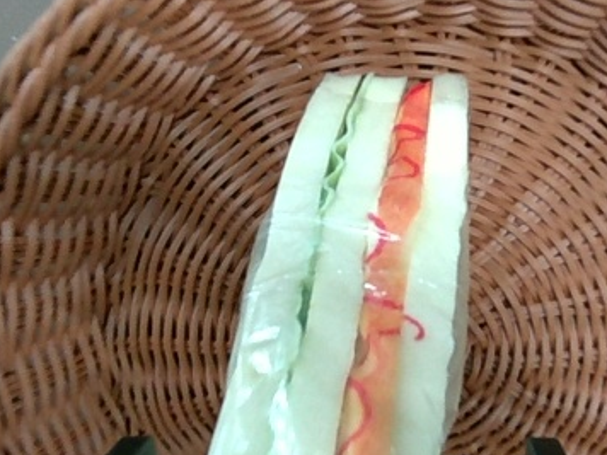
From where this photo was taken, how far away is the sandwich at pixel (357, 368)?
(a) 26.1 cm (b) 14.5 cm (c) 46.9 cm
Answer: b
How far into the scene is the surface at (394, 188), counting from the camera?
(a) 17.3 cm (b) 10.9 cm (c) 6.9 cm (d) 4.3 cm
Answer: a
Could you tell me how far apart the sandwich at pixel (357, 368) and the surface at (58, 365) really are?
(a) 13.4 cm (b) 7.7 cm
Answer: a
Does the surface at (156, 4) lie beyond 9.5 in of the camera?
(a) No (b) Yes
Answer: a
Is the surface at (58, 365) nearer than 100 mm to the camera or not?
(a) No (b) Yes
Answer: a
